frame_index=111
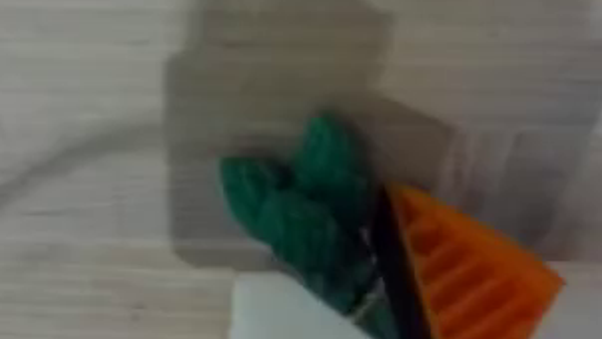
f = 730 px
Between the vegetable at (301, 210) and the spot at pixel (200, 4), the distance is 56 mm.
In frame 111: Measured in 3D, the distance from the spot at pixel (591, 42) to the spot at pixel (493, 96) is 24 mm.
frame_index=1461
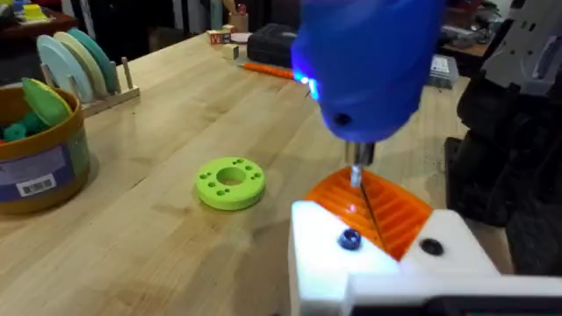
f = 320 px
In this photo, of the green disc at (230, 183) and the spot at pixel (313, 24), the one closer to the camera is the spot at pixel (313, 24).
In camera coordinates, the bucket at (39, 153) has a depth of 325 mm.
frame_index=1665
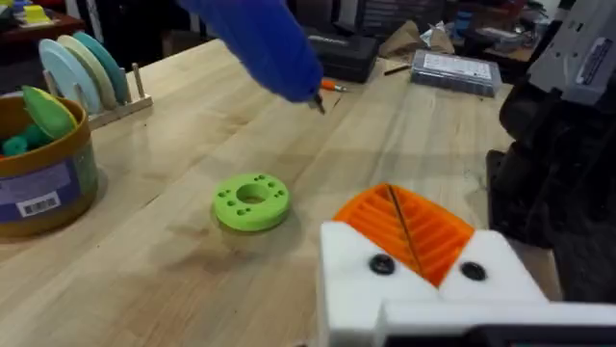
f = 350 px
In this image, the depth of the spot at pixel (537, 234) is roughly 402 mm.
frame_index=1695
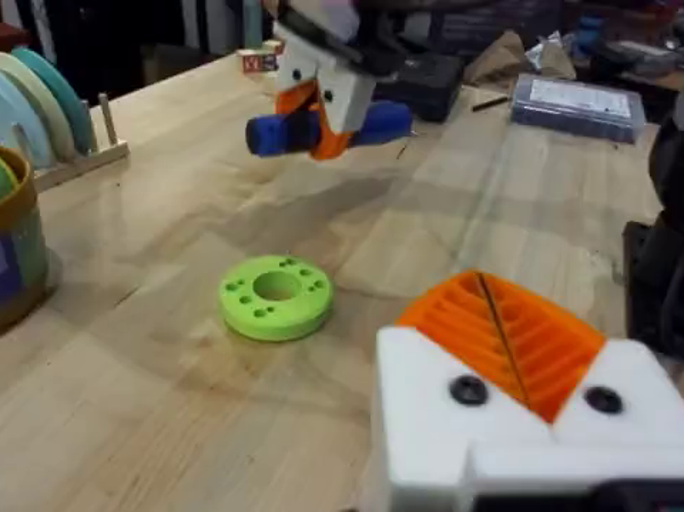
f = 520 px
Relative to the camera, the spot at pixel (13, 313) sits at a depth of 379 mm.
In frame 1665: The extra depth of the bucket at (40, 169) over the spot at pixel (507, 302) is 230 mm.
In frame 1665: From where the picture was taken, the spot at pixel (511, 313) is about 89 mm away.
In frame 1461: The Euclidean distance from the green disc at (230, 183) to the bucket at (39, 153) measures 207 mm.
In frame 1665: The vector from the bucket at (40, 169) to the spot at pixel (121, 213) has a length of 95 mm.
